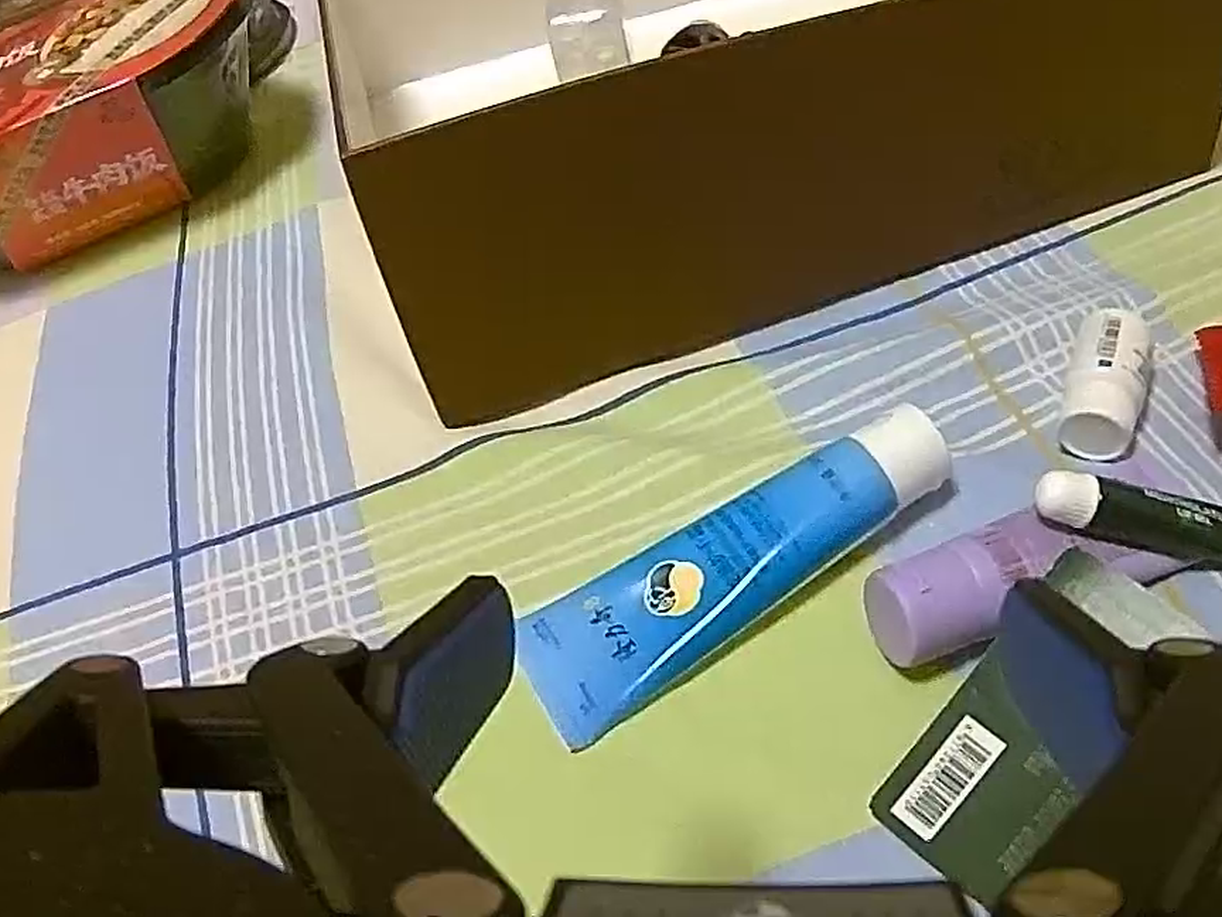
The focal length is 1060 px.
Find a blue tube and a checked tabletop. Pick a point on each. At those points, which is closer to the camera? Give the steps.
Blue tube: at (740, 571), depth ≈ 28.9 cm
Checked tabletop: at (118, 429), depth ≈ 36.0 cm
Depths: 28.9 < 36.0
Closer: blue tube
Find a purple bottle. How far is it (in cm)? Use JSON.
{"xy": [966, 585], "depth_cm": 26.8}
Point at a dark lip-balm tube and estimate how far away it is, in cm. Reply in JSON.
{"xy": [1164, 521], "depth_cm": 28.2}
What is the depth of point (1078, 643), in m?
0.109
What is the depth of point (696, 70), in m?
0.296
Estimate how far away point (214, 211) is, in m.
0.451
